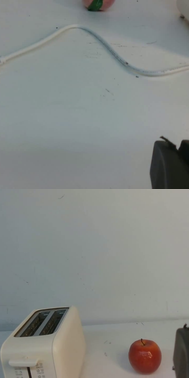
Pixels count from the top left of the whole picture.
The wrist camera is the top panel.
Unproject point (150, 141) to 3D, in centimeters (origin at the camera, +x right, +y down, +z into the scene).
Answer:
(6.4, 5.3, 27.4)

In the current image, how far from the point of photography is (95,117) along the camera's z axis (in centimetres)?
28.1

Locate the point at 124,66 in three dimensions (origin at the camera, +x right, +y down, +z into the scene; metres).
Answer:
(0.047, -0.044, 0.379)

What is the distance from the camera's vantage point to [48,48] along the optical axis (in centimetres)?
37.1

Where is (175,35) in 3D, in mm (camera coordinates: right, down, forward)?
(169, -122, 506)

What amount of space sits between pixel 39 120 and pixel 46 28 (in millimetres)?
216

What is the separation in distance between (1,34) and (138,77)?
0.733 feet

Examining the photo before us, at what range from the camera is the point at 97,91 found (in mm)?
318

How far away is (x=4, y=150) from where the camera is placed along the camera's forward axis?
0.222 meters

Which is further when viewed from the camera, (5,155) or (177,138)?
(177,138)

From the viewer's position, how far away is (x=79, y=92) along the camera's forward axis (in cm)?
30.9

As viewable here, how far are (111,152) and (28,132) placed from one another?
89 millimetres

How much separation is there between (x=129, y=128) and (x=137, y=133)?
0.035 feet

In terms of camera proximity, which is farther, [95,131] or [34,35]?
[34,35]

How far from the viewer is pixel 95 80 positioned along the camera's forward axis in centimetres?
33.4

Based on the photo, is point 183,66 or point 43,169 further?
point 183,66

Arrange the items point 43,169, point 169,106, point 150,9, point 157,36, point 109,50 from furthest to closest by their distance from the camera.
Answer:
1. point 150,9
2. point 157,36
3. point 109,50
4. point 169,106
5. point 43,169

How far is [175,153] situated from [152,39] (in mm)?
396

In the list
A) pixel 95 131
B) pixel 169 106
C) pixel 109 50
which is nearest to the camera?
pixel 95 131

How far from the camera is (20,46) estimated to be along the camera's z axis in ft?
1.169

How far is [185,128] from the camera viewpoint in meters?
0.304

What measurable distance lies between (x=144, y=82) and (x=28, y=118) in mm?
183

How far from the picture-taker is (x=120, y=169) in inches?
9.32
